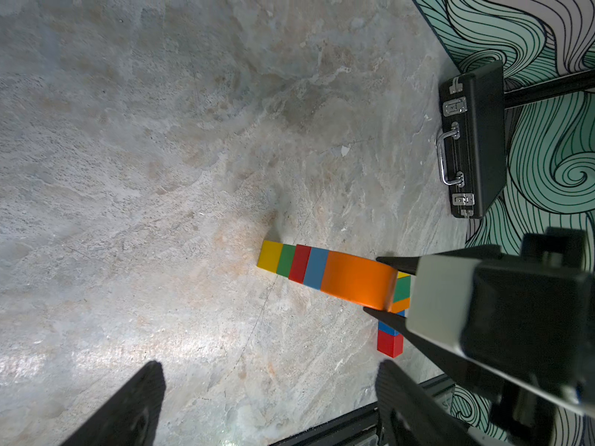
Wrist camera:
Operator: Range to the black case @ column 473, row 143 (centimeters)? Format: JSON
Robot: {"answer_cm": 58.6}
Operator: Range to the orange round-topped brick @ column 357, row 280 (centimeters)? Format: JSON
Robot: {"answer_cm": 19.3}
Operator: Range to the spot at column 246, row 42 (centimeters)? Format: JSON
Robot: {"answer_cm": 27.5}
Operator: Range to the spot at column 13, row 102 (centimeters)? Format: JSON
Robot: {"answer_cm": 15.5}
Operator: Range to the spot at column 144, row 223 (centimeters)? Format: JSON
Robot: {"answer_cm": 21.4}
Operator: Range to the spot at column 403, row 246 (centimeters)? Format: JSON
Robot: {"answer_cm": 52.9}
